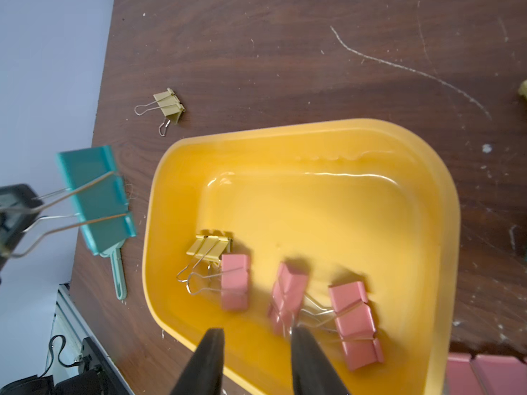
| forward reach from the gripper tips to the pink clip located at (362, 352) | 45 millimeters |
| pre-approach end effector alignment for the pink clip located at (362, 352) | Right 81 millimeters / down 71 millimeters |
